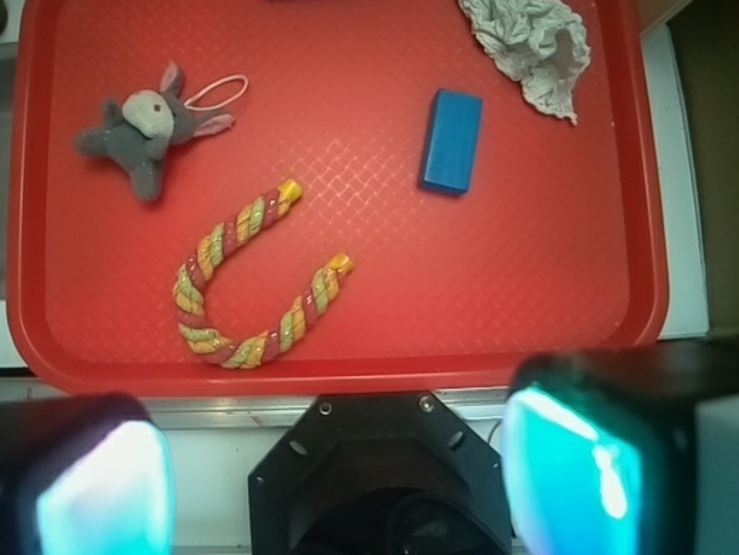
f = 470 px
d(the spot at x=369, y=253, the red tray near x=335, y=54) (cm) = 12.9
the blue block distance from viewpoint (cm) = 28.0
grey plush toy (x, y) = x=143, y=131
white wrinkly cloth pixel = x=522, y=19
the spot at x=334, y=102 depth from viewpoint (cm) = 28.8
